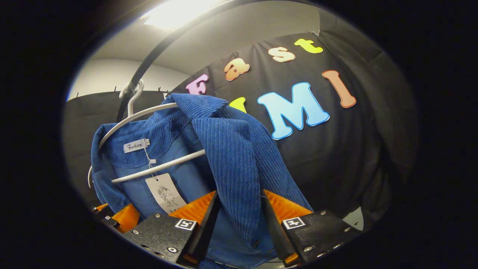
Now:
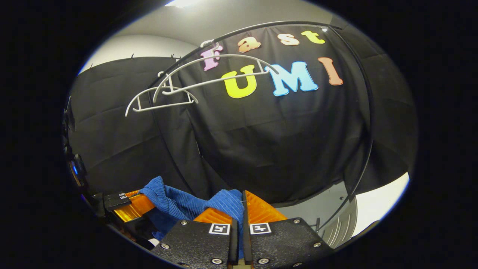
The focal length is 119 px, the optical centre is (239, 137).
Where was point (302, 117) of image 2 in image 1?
[313, 163]
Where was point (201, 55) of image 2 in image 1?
[187, 88]
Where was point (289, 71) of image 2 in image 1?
[290, 100]
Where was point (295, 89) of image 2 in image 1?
[300, 126]
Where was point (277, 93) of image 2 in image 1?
[277, 136]
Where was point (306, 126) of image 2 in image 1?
[318, 174]
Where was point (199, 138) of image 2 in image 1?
hidden
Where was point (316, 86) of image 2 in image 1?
[326, 116]
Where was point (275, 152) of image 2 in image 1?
hidden
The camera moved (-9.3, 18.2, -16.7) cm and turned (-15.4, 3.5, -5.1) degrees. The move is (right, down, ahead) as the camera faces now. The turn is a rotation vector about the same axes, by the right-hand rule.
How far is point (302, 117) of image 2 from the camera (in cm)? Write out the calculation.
Match in image 1: (313, 163)
Lens distortion: too large to triangulate
Depth ≈ 69.8 cm
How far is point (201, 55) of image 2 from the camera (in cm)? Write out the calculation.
Match in image 1: (187, 88)
Lens distortion: too large to triangulate
Depth ≈ 95.6 cm
